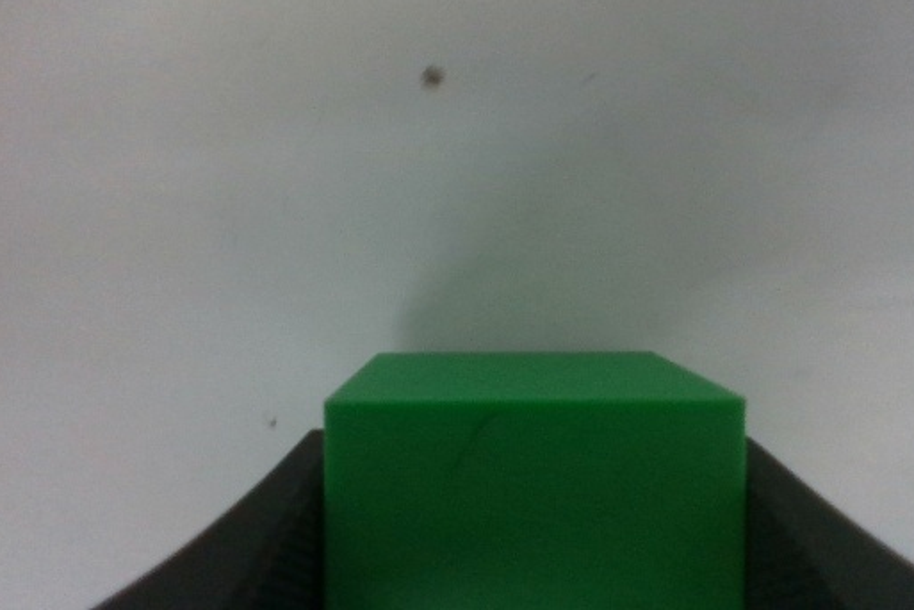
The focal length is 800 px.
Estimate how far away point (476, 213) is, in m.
0.161
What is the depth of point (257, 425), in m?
0.162
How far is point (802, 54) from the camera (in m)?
0.161
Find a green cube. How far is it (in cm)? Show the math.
Location: (535, 491)
Edges: (326, 481), (743, 481)
Size in the image = 743 - 326 = 417 px
Actual size ≈ 5.2 cm
Distance from the camera = focal length * actual size / size in the image = 800 * 5.2 / 417 = 10.0 cm
